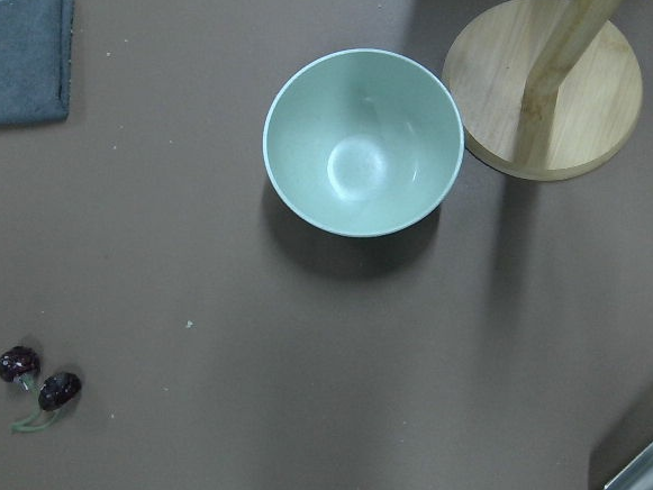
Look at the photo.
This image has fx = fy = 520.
In the actual world, pixel (641,397) is how far from pixel (337,180)?
Options: 10 inches | 16 inches
Answer: 10 inches
how far between pixel (184,352) and pixel (564,326)
Options: 11 inches | 17 inches
Answer: 11 inches
I'd like the distance from the camera to pixel (564,326).
Options: 3 inches | 7 inches | 1 inch | 14 inches
Answer: 14 inches
